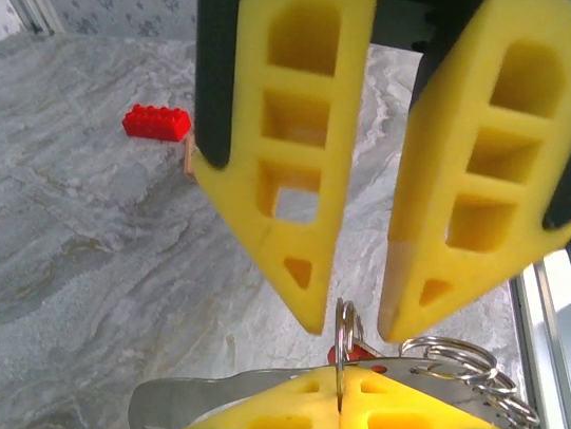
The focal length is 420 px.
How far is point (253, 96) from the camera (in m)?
0.063
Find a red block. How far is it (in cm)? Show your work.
Location: (163, 124)
Edges: (155, 138), (158, 107)
Size in the image = sqrt((158 - 155)**2 + (138 - 107)**2) = 31 px
Actual size ~ 3.3 cm
Distance = focal length * actual size / size in the image = 420 * 3.3 / 31 = 44.7 cm
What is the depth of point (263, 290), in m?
0.318
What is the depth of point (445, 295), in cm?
7.4
